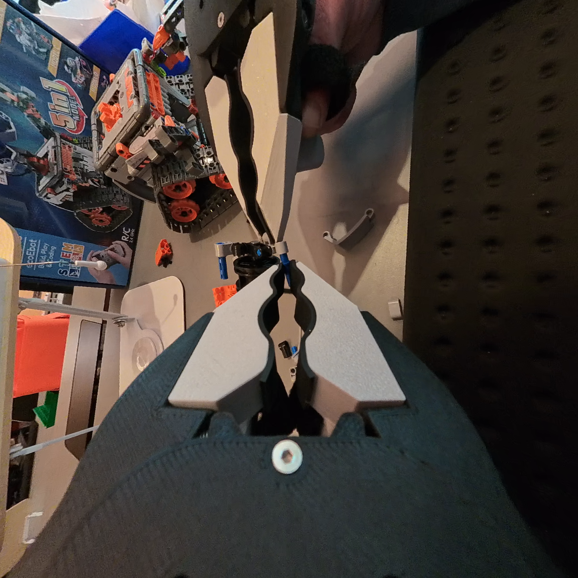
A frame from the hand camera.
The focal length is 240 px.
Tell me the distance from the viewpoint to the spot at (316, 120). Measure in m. Roughly 0.132 m.
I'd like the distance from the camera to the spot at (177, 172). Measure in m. Roughly 0.252 m.
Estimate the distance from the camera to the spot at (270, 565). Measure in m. Roughly 0.037 m.
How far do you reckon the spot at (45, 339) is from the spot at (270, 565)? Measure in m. Roughly 1.898 m.
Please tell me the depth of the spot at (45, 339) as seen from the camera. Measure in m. Roughly 1.347 m.
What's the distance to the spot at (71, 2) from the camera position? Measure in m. Roughly 0.339 m.
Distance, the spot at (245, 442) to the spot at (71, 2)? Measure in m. Roughly 0.597 m.
